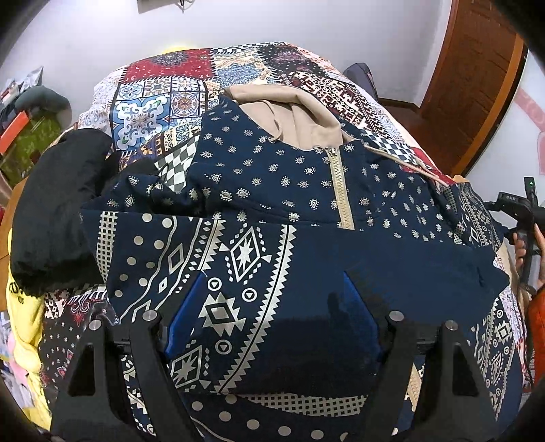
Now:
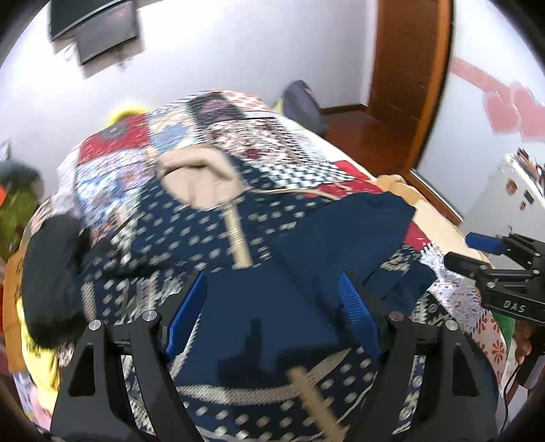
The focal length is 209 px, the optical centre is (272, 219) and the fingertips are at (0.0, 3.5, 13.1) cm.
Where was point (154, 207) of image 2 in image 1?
[228, 132]
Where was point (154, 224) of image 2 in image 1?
[227, 151]
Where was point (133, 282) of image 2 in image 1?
[184, 222]
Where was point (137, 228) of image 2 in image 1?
[199, 153]
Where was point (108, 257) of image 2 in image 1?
[148, 183]
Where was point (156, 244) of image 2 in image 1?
[228, 175]
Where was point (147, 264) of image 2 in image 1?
[212, 198]
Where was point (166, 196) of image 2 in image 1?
[246, 122]
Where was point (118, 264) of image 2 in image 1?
[166, 191]
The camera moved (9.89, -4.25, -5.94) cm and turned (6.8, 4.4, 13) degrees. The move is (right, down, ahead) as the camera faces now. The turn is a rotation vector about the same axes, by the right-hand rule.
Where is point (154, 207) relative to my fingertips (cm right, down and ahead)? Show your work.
In image 1: (228, 132)
Lens distortion: too large to triangulate
Depth by eye ≈ 29.8 cm
Right of the camera ≈ -19.0 cm
Down from the camera ≈ -1.8 cm
From the fingertips = (right, down, depth) − fingertips = (-19.0, -1.8, 29.8) − (0.0, 3.5, 13.1) = (-19.0, -5.3, 16.7) cm
Between the fingers? no
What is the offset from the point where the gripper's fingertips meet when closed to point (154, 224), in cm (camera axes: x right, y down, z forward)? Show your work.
In image 1: (227, 151)
Lens distortion: too large to triangulate
Depth by eye ≈ 28.1 cm
Right of the camera ≈ -18.0 cm
Down from the camera ≈ 0.8 cm
From the fingertips = (right, down, depth) − fingertips = (-18.0, 0.8, 28.1) − (0.0, 3.5, 13.1) = (-18.0, -2.7, 15.0) cm
Between the fingers? no
